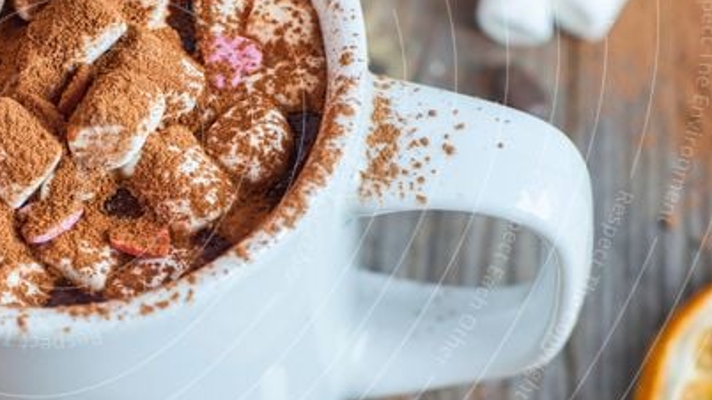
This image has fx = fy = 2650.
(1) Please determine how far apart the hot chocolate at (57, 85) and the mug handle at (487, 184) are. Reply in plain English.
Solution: About 61 millimetres apart.
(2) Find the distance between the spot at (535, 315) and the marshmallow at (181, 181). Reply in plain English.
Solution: Best guess: 71 millimetres.
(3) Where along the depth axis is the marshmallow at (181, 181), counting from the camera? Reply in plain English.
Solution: Around 362 millimetres.
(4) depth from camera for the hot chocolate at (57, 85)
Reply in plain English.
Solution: The depth is 370 millimetres.
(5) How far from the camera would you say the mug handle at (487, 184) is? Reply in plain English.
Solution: The camera is 367 millimetres from the mug handle at (487, 184).
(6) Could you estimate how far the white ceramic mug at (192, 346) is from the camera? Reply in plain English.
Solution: Estimated at 363 millimetres.
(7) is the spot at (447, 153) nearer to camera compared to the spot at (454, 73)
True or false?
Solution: true
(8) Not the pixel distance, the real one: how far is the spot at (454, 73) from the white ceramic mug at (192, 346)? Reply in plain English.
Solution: approx 122 millimetres
